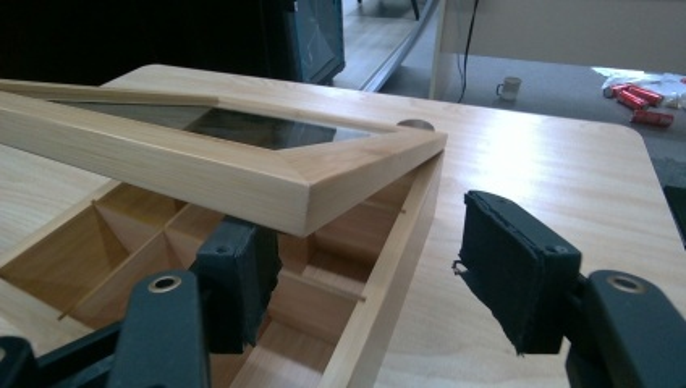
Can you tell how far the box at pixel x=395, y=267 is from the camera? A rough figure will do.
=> 0.19 m
